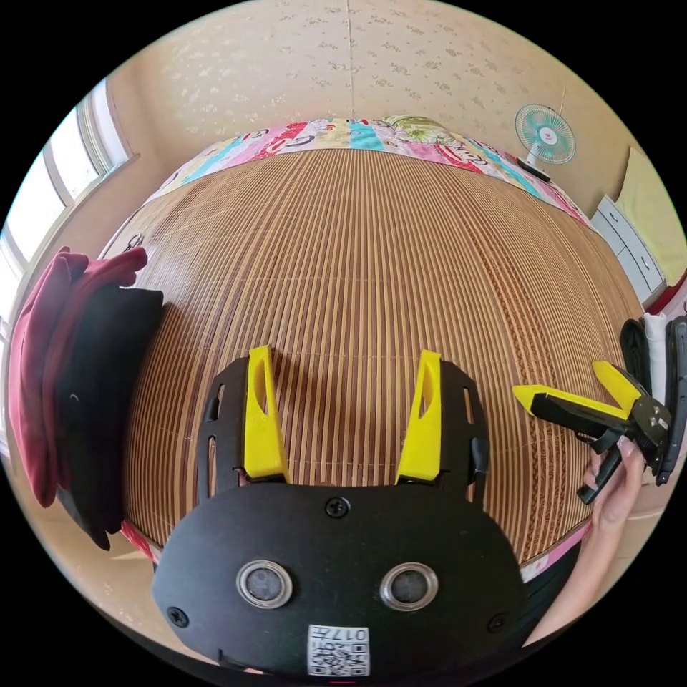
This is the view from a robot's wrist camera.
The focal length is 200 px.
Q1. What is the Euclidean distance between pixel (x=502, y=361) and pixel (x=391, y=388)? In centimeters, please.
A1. 10.6 cm

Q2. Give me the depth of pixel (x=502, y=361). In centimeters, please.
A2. 14.5 cm

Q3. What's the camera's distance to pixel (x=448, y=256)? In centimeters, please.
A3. 19.3 cm

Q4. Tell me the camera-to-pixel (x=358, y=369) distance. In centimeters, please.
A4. 14.1 cm

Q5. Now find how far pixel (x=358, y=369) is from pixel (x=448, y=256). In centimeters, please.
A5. 16.5 cm

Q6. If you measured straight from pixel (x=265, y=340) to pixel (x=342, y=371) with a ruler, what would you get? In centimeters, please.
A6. 6.5 cm

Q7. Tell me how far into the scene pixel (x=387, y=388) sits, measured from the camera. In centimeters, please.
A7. 13.6 cm

